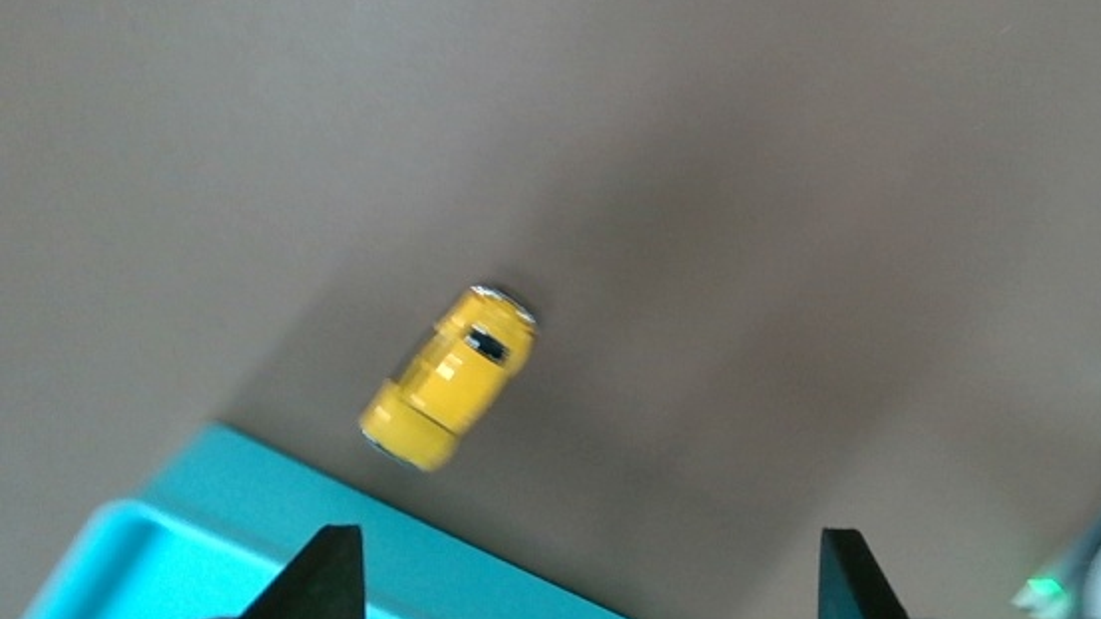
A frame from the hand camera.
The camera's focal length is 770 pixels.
Does the width of the car exceed 6.7 cm?
No.
How long is the car physically? In cm, please.
9.8
